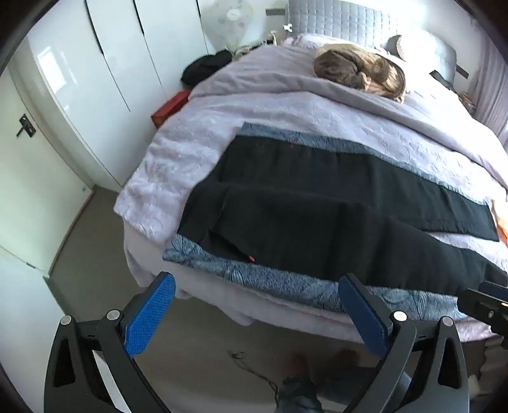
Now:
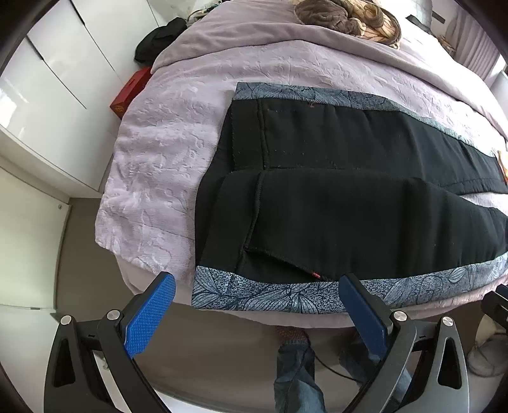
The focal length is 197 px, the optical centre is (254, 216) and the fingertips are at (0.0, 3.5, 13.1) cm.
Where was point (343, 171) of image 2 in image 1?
[293, 191]
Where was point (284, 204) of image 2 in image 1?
[241, 207]
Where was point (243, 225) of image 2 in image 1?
[212, 215]
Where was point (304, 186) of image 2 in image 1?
[259, 198]
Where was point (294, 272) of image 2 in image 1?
[237, 253]
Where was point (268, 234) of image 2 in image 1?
[225, 224]
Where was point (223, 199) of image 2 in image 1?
[204, 198]
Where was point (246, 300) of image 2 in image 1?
[197, 260]
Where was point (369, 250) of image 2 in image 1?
[298, 250]
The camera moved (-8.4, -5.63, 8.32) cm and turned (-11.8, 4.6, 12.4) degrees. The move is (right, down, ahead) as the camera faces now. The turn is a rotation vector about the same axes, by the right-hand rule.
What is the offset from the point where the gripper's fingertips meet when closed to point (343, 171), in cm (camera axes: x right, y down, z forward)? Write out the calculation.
Match in image 1: (293, 191)
Lens distortion: too large to triangulate
Depth by eye ≈ 20.8 cm
Right of the camera ≈ 10.3 cm
Down from the camera ≈ -5.2 cm
Offset = (right, down, depth) - fingertips = (10.3, -5.2, 20.8) - (0.0, 3.5, 13.1) = (10.3, -8.7, 7.7) cm
Would the fingertips close on that exact spot? no
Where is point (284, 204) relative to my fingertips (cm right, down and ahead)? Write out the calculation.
Match in image 1: (241, 207)
Lens distortion: small
Corrected for the turn = (241, 207) rotated by (11.8, -4.6, -12.4) degrees = (218, 170)
Disparity in x = 218 - 284 = -66 px
Pixels from centre = 218 - 254 = -36 px
Depth = (focal length · move right - pixels from centre · move ahead) / disparity = (197 · (-8.4) - (-36) · 8.32) / (-66) = (-1654.8 - (-299.52)) / (-66) = -1355.28 / (-66) = 20.5 cm
Right of the camera = (x - centre x) · depth / focal length = (284 - 254) · 20.5 / 197 = 3.1 cm
Down from the camera = (y - centre y) · depth / focal length = (204 - 216) · 20.5 / 197 = -1.2 cm
Offset = (right, down, depth) - fingertips = (3.1, -1.2, 20.5) - (0.0, 3.5, 13.1) = (3.1, -4.7, 7.4) cm
Would the fingertips close on that exact spot? no
